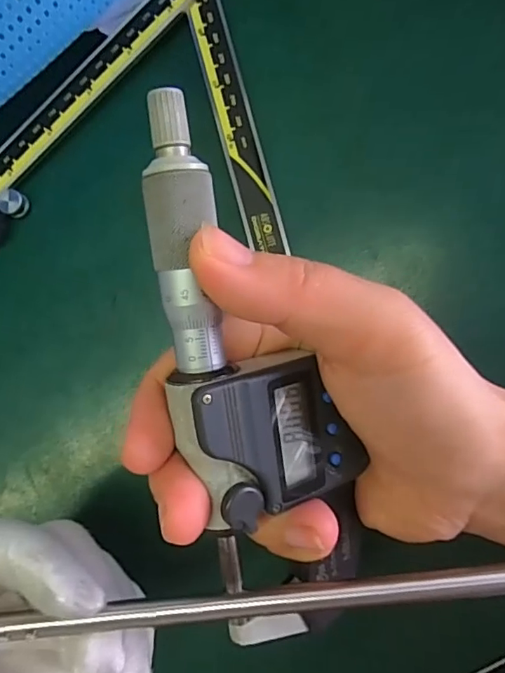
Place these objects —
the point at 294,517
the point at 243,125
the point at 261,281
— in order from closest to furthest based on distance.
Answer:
the point at 261,281 → the point at 294,517 → the point at 243,125

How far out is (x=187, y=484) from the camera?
0.139m

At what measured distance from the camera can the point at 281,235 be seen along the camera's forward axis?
0.226 metres

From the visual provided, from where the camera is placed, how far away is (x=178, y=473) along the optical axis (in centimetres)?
14.2

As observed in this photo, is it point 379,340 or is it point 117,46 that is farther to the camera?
point 117,46

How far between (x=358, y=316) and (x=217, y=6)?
0.184m

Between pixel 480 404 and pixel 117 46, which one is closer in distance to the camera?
pixel 480 404

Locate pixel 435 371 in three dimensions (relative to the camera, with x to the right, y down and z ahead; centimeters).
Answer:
(4.5, 0.9, 12.8)

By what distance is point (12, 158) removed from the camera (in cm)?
23.7

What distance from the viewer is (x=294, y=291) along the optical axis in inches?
4.89

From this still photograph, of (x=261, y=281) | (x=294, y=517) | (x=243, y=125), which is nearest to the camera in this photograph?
(x=261, y=281)

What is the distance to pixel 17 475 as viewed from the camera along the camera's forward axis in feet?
0.773

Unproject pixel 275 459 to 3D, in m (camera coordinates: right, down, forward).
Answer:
(0.006, 0.034, 0.142)

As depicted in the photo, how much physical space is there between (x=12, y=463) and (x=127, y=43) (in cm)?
19.7

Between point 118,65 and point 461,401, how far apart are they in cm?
20.7

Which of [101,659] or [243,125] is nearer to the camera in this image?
[101,659]

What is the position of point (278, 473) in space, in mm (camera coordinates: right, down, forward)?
(7, 38, 144)

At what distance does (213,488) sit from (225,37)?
0.197m

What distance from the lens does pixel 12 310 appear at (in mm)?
245

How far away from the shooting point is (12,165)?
9.32 inches

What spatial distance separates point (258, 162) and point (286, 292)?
0.406 feet

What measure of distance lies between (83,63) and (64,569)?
0.211 m

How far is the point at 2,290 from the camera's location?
24.5cm
